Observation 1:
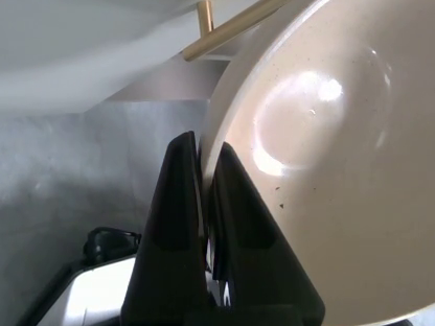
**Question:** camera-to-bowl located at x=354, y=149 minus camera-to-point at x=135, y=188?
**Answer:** Around -62.0 cm

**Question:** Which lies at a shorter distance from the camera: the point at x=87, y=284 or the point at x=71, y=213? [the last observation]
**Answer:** The point at x=87, y=284

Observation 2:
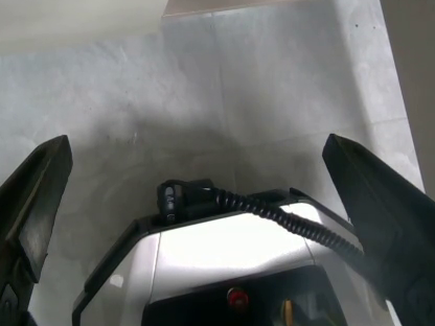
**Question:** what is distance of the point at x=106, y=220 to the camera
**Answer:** Around 66.5 cm

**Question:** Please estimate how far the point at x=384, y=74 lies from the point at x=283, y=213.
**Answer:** Around 46.6 cm

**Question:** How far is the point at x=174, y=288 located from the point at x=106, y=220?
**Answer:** Around 27.2 cm

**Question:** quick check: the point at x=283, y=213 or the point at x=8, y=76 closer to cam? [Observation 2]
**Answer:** The point at x=283, y=213

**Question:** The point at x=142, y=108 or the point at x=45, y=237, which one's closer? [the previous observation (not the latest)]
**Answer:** The point at x=45, y=237

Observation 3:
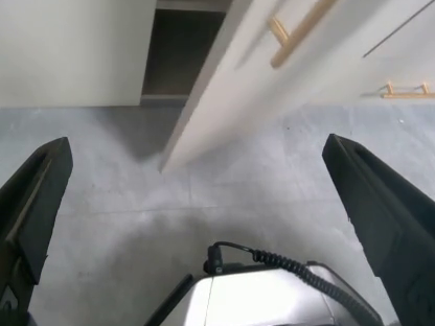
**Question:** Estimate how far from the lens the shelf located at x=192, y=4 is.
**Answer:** Around 49.7 cm

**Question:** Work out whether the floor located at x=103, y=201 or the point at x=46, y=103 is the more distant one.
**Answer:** The floor located at x=103, y=201

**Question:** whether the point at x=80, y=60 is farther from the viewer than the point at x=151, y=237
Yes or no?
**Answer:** No

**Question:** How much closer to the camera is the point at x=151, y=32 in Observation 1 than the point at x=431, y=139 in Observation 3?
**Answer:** 87.2 cm

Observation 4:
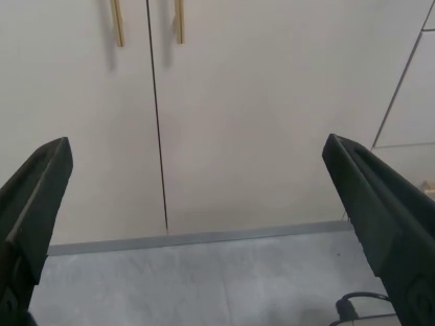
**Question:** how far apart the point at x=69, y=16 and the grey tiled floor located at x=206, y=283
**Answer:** Around 63.3 cm

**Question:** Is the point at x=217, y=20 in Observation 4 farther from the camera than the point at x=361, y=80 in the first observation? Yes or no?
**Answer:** Yes

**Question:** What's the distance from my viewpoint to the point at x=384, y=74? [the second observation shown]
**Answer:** Around 75.8 cm

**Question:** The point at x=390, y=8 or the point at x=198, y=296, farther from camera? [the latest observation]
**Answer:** The point at x=198, y=296

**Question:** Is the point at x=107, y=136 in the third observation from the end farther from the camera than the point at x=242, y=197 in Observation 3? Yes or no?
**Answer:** No

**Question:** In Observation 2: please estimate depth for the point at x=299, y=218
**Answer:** Around 47.2 cm

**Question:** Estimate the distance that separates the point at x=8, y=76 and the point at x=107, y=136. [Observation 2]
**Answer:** Around 20.4 cm

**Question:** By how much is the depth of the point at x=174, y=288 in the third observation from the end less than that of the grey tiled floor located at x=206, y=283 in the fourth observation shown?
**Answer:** 35.3 cm

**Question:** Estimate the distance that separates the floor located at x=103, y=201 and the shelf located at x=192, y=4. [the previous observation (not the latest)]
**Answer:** Around 49.7 cm

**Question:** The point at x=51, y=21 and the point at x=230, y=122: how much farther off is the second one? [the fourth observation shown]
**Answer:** Around 16.2 cm

